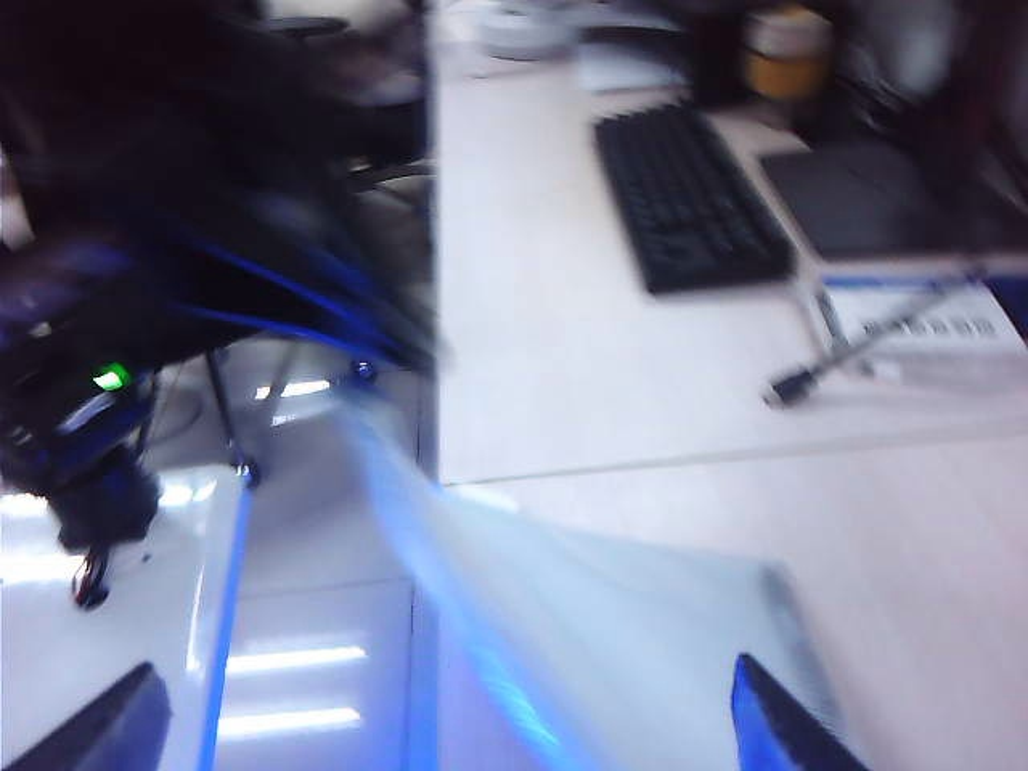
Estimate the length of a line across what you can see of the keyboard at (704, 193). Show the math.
Real span: about 13.1 cm
Endpoints: (625, 222), (748, 178)
Span in pixels = sqrt((748 - 625)^2 + (222 - 178)^2) = 131 px
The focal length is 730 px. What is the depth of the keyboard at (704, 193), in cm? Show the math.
Depth = focal length * real span / span in pixels = 730 * 13.1 / 131 = 73.0 cm
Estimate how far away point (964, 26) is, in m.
0.65
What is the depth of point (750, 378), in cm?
58.2
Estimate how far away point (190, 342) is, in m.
1.27
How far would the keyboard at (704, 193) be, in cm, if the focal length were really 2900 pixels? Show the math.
Depth = focal length * real span / span in pixels = 2900 * 13.1 / 131 = 290.0 cm
